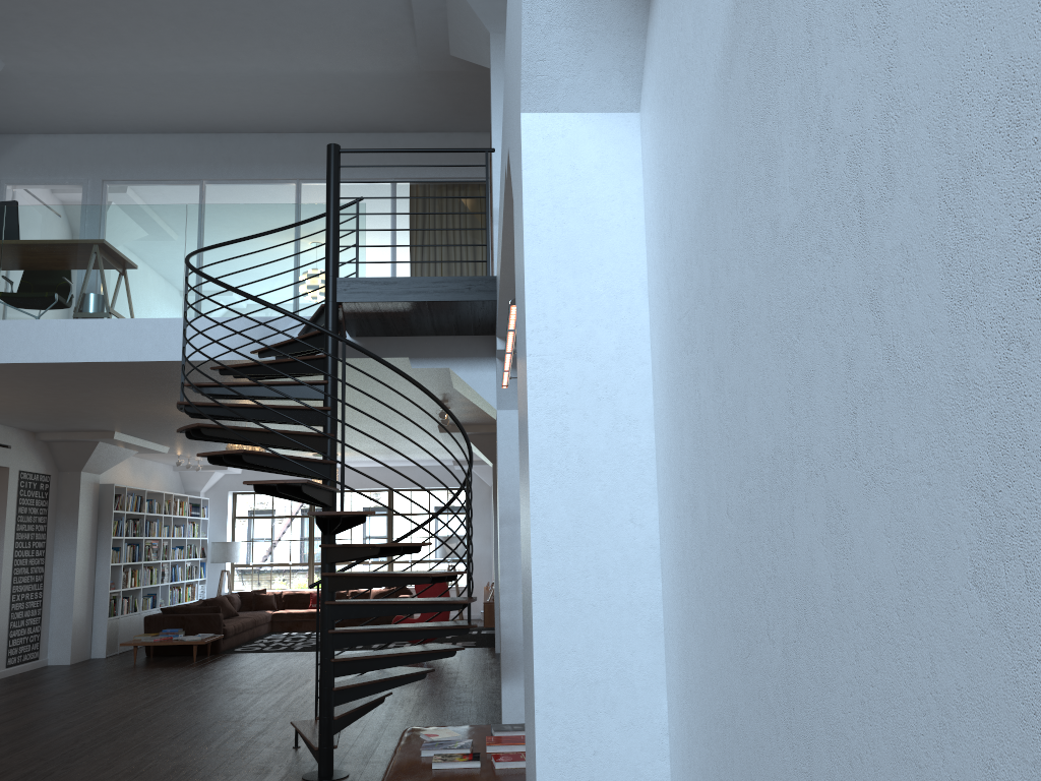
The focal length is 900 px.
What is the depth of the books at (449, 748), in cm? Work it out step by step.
Opposite edges: (420, 749), (472, 746)
Physical size ≈ 25.8 cm
Size in pixels = √((472 − 420)² + (749 − 746)²) = 52 px
Distance from the camera = focal length × physical size / size in pixels = 900 × 25.8 / 52 = 446.5 cm
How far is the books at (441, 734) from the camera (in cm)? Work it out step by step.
Opposite edges: (419, 736), (460, 733)
Physical size ≈ 22.0 cm
Size in pixels = √((460 − 419)² + (736 − 733)²) = 41 px
Distance from the camera = focal length × physical size / size in pixels = 900 × 22.0 / 41 = 482.9 cm
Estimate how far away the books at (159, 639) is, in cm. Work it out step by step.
Opposite edges: (141, 639), (173, 639)
Physical size ≈ 42.3 cm
Size in pixels = 173 − 141 = 32 px
Distance from the camera = focal length × physical size / size in pixels = 900 × 42.3 / 32 = 1189.7 cm
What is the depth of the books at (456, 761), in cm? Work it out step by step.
Opposite edges: (432, 761), (480, 760)
Physical size ≈ 22.4 cm
Size in pixels = √((480 − 432)² + (761 − 760)²) = 48 px
Distance from the camera = focal length × physical size / size in pixels = 900 × 22.4 / 48 = 420.0 cm
